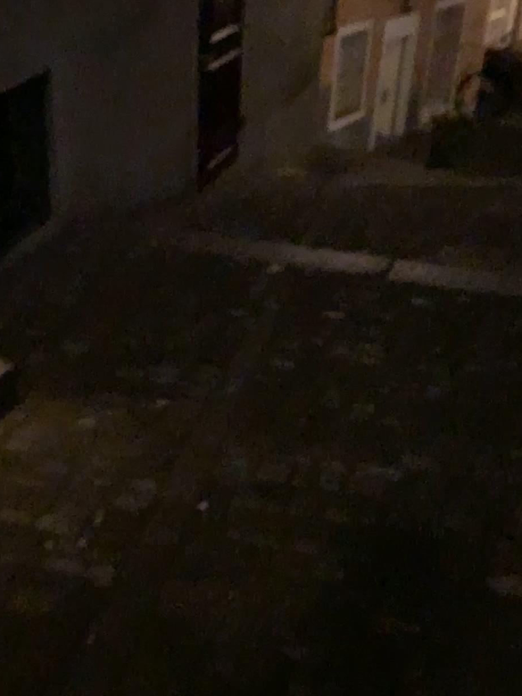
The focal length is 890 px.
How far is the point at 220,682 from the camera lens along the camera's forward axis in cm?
168

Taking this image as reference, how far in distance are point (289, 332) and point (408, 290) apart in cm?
92

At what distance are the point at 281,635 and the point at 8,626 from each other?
0.54 metres

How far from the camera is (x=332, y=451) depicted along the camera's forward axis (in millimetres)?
2565

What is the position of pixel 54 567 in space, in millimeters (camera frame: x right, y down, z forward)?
(-448, 476, 1949)

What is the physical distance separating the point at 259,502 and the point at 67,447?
566 millimetres

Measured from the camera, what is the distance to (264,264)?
14.4ft

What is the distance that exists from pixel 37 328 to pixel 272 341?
2.86 ft

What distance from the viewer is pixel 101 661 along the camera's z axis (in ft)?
5.58

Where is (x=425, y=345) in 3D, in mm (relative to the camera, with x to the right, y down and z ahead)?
(642, -10, 3459)

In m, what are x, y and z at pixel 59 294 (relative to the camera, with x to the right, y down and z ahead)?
(-0.83, -0.22, 3.69)

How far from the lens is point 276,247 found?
15.3 feet

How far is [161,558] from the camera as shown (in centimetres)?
202

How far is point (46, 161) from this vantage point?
14.8ft

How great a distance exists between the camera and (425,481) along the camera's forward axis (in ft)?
8.03

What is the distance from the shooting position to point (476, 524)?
226 centimetres
